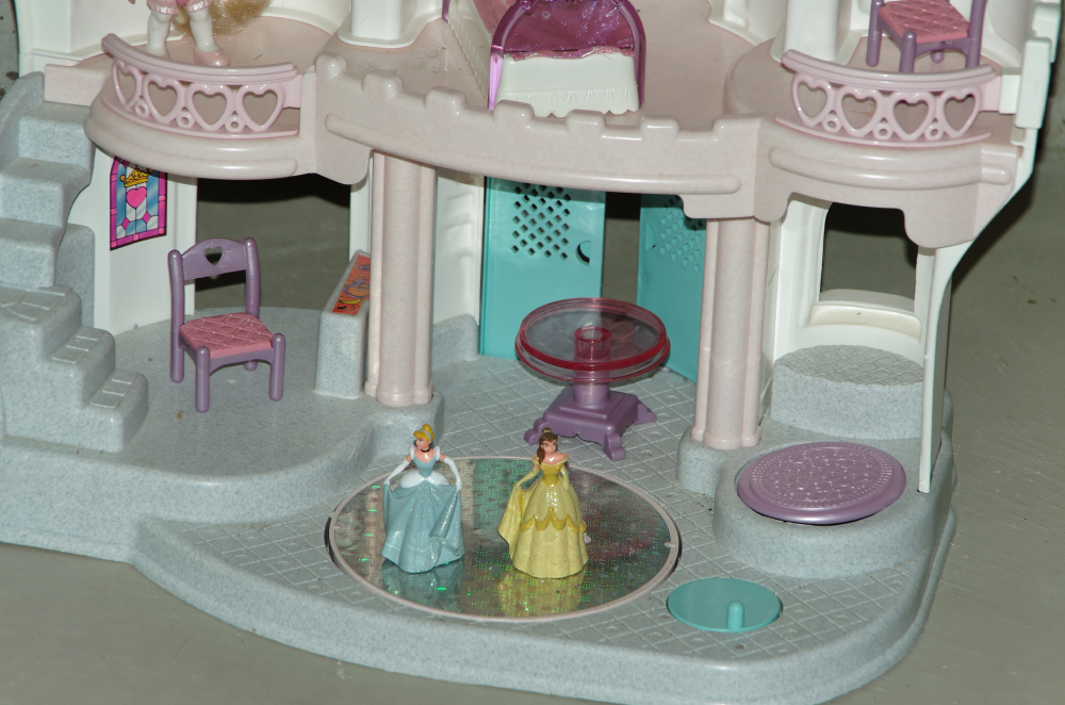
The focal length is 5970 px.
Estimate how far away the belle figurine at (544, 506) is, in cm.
345.7
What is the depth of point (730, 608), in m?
3.429
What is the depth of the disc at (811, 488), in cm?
350.2
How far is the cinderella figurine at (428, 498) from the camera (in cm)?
345.5
